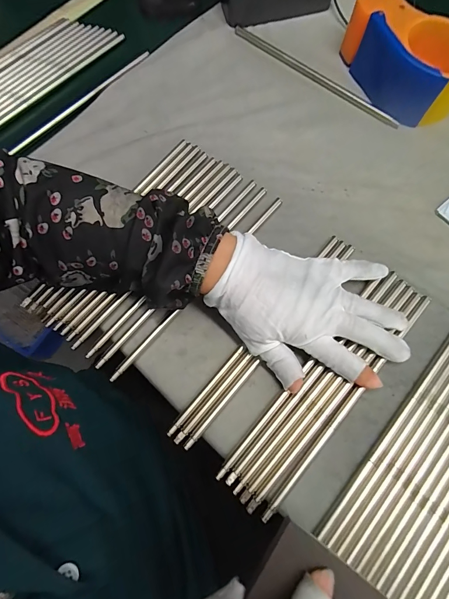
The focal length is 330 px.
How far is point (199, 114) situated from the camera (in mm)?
364

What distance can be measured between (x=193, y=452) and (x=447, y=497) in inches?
8.80

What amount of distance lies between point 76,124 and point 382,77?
34.2cm

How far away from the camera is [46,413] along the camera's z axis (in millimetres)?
192

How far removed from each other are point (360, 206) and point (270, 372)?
189mm

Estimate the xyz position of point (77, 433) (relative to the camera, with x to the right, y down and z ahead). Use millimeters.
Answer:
(-94, 85, 212)

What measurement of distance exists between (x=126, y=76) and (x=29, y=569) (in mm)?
448

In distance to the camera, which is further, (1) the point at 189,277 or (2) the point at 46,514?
(1) the point at 189,277

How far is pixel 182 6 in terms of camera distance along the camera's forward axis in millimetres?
406

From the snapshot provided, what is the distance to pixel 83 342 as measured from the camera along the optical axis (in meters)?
0.289

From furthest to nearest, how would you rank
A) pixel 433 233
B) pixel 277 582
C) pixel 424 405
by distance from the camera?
pixel 433 233 > pixel 424 405 > pixel 277 582

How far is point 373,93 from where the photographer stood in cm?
36.4

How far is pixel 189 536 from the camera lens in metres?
0.311

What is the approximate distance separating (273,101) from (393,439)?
0.362m

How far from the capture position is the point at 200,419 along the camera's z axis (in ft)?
0.862

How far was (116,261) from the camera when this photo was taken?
0.240 m

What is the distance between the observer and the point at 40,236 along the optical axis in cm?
23.0

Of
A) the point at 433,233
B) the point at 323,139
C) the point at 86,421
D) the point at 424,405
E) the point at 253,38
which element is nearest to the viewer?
the point at 86,421

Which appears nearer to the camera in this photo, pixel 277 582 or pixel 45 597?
pixel 45 597

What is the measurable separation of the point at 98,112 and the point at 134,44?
0.110 metres

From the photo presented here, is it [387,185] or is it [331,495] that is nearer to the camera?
[331,495]

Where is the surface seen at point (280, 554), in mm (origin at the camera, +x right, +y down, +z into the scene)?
(33, 150, 193)

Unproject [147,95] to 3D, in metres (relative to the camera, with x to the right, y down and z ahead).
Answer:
(-0.089, -0.234, 0.373)
